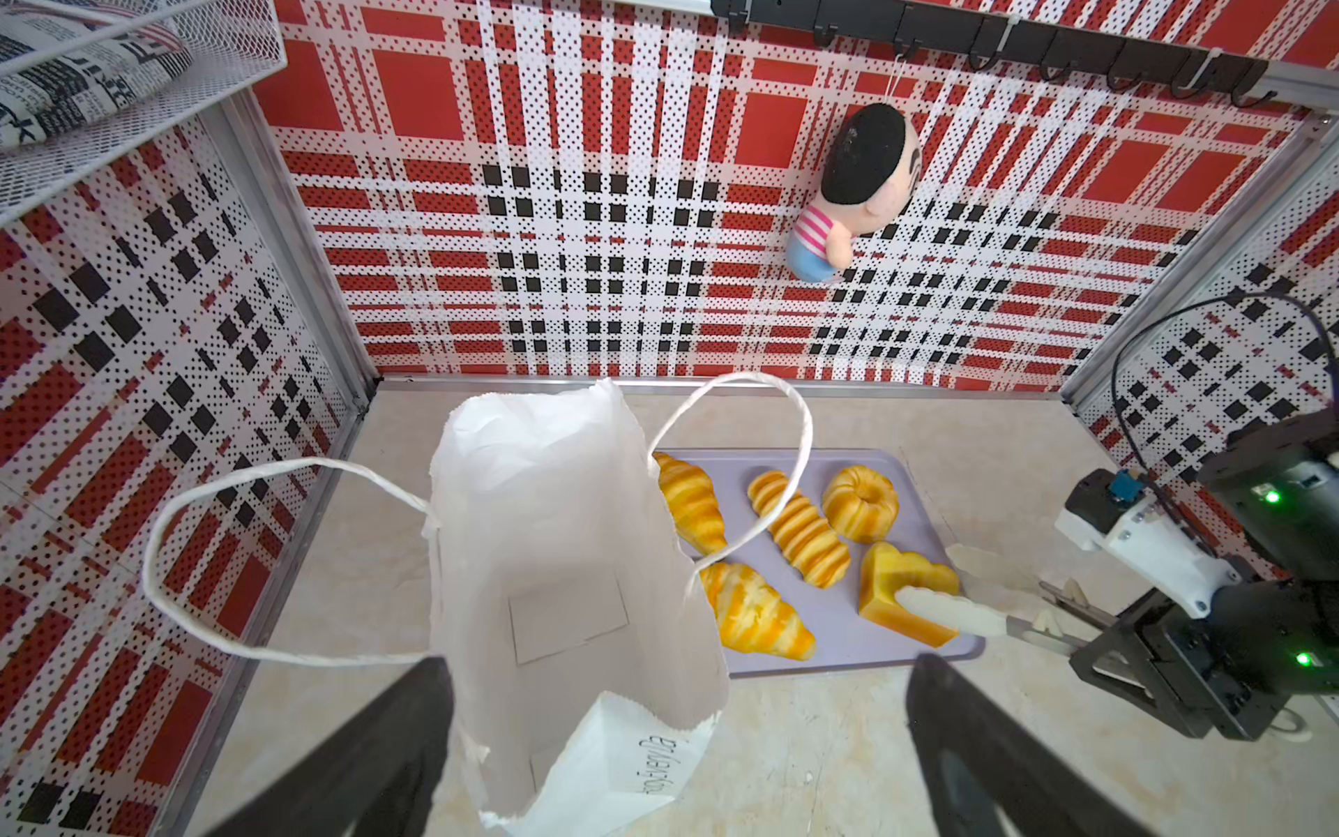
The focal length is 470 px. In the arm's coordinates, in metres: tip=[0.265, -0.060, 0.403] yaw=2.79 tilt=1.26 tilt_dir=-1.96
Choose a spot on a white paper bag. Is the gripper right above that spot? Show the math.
White paper bag: at (574, 620)
Going straight down, the gripper lands: below the image
Offset right in the image ≈ -0.056 m
Offset up in the image ≈ 0.168 m
Image right, in the arm's axes = (cos(yaw), sin(yaw)) = (cos(2.79), sin(2.79)) = (-0.939, 0.344)
Image up, in the arm's axes = (-sin(yaw), cos(yaw)) = (-0.344, -0.939)
Move = offset right × image right + offset up × image up = -0.056 × (-0.939, 0.344) + 0.168 × (-0.344, -0.939) = (-0.005, -0.177) m
New position = tip + move = (0.265, -0.060) + (-0.005, -0.177) = (0.260, -0.237) m
Distance to move = √((-0.005)² + (-0.177)²) = 0.177 m
Lined up (within 0.02 m)? 0.177 ≥ 0.02, so no
